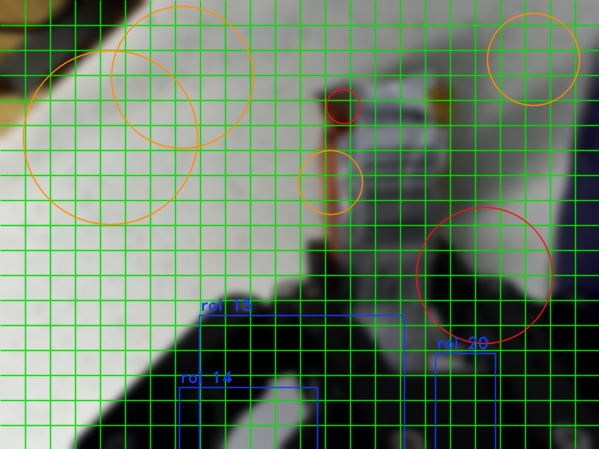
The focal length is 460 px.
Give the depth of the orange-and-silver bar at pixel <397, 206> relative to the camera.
~0.146 metres

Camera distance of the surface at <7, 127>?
~1.000 metres

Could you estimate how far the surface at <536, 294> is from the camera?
~0.238 metres

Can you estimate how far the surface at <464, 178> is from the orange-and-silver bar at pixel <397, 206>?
~0.079 metres

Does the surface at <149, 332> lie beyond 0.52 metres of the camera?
Nope

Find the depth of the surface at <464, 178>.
~0.209 metres

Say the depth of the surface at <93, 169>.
~0.189 metres

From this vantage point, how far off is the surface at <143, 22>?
~0.171 metres

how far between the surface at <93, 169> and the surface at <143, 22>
~0.062 metres

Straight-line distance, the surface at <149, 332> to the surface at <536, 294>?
~0.197 metres

